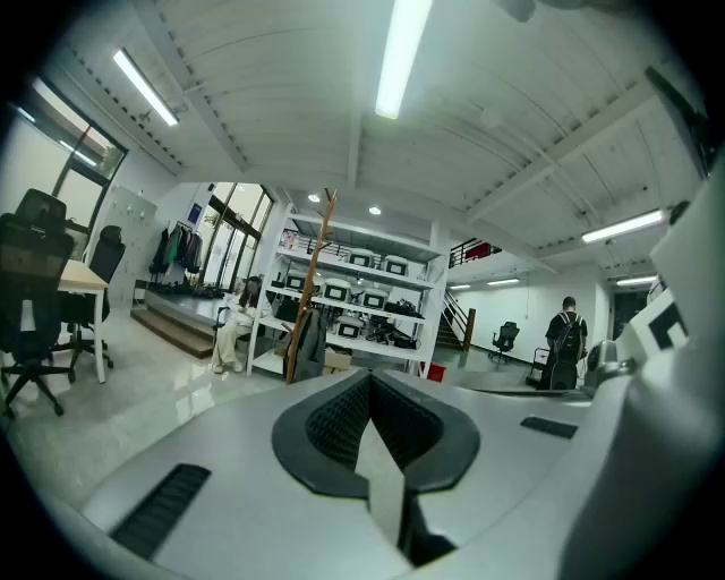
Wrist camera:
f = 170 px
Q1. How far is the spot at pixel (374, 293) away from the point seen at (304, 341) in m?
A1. 1.20 m

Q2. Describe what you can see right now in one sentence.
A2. Past my black-padded gripper is a bright, white-walled room with shelves of equipment, office chairs, hanging clothes, a staircase, and two people, one seated and one standing.

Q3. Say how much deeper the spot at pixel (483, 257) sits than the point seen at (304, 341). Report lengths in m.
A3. 3.97 m

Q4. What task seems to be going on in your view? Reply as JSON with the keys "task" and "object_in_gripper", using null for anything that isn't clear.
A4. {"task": null, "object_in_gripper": null}

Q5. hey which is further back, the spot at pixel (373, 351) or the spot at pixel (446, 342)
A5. the spot at pixel (446, 342)

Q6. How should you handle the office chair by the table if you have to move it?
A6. Roll it gently on its wheels.

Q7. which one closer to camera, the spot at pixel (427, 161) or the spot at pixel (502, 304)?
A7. the spot at pixel (427, 161)

